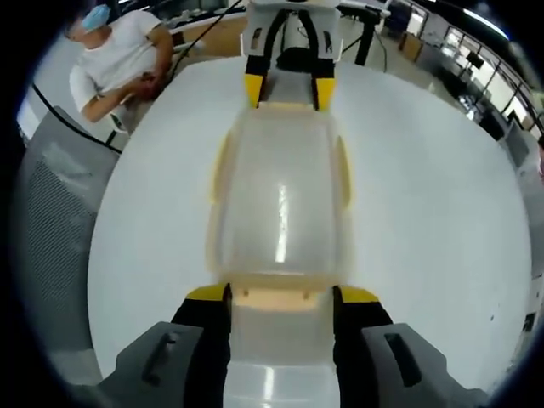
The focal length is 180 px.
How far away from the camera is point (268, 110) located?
186 millimetres

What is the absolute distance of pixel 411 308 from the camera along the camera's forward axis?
109mm

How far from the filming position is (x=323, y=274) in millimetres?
123

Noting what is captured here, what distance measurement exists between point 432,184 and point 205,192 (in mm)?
248

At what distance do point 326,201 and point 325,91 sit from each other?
0.12 m

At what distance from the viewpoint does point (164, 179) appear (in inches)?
6.19

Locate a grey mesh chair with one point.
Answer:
[51,212]

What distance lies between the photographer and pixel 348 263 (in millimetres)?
127

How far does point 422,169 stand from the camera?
0.534 feet

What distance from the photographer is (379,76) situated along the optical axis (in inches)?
9.85

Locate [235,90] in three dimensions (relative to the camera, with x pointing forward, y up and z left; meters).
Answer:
(0.212, 0.165, 0.062)

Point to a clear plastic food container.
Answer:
(280, 195)

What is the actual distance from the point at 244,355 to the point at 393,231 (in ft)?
0.53

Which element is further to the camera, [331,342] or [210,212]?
[210,212]

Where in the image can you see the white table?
(442, 221)

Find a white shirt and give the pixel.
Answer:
(119, 64)

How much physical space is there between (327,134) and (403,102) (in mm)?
200

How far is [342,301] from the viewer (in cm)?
8.5

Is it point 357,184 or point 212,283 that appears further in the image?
point 357,184

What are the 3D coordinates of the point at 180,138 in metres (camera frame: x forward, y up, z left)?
(0.178, 0.081, 0.117)

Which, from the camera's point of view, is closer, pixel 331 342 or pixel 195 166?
pixel 331 342
